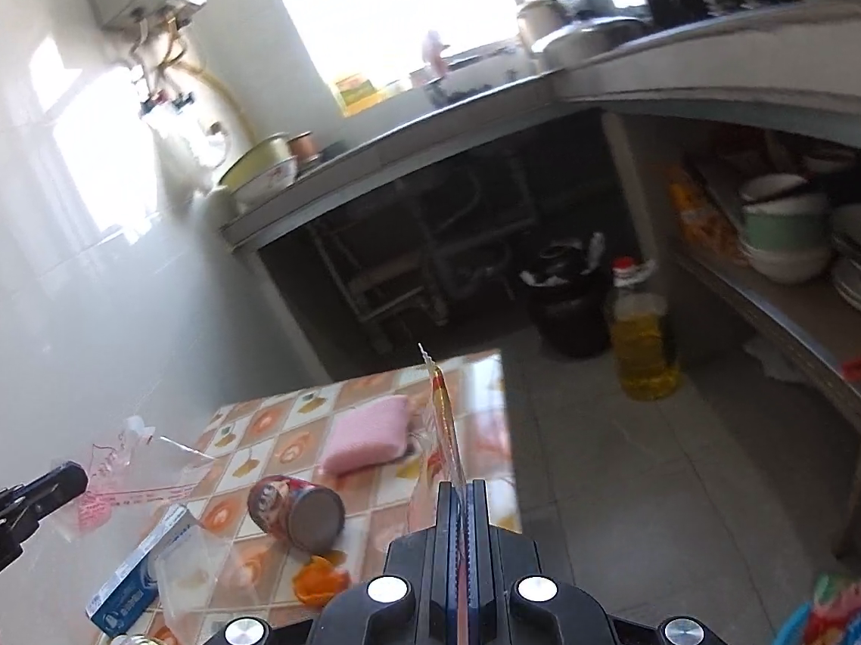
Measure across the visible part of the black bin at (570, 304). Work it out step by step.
Real size ≈ 33.7 cm
Opposite edges: (560, 242), (573, 358)
Apparent size = √((573 − 560)² + (358 − 242)²) = 117 px
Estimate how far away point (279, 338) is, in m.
1.286
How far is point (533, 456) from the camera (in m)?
1.094
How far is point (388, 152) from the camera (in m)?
1.038
